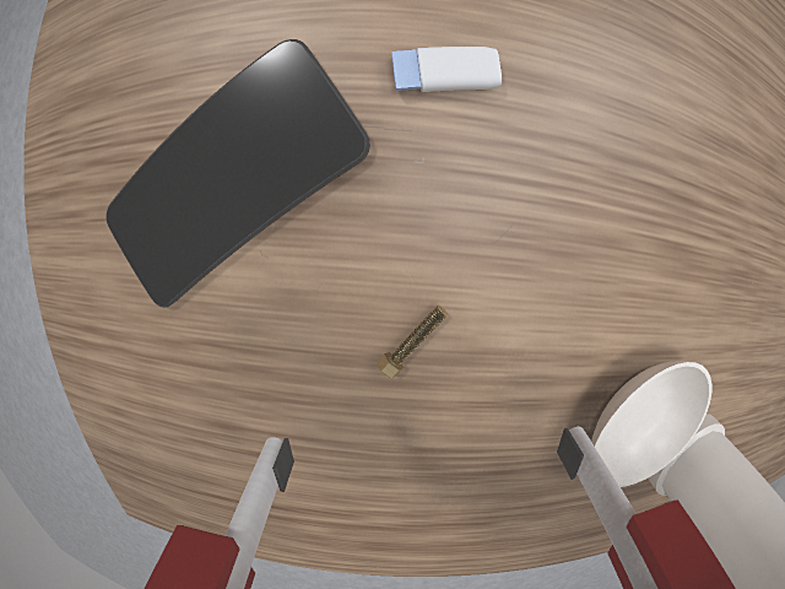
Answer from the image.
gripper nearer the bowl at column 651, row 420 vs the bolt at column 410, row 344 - the bolt
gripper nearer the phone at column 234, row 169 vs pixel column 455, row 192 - pixel column 455, row 192
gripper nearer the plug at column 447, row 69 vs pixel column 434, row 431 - pixel column 434, row 431
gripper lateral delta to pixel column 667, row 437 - right 20.7 cm
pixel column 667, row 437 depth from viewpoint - 20.0 cm
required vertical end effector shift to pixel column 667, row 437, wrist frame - down 8.7 cm
